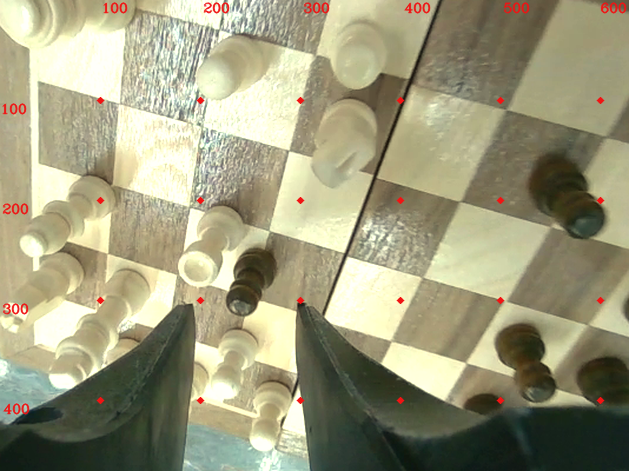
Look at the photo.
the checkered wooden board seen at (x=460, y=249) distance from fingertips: 7.9 cm
